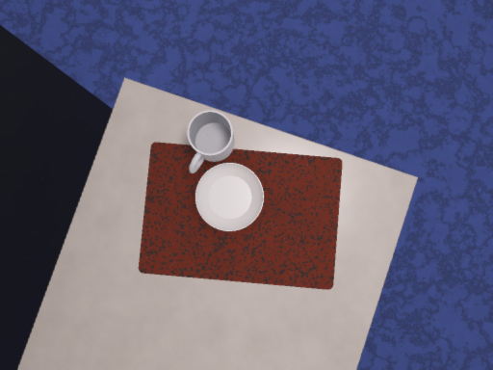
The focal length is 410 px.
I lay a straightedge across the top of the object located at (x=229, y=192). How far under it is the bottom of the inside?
About 26 mm.
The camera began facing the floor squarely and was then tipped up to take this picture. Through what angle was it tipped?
About 3°.
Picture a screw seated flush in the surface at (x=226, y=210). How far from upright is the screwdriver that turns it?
About 0°.
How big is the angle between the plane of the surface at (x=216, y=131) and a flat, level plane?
About 0°.
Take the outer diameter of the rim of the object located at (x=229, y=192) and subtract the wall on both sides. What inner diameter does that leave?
About 124 mm.
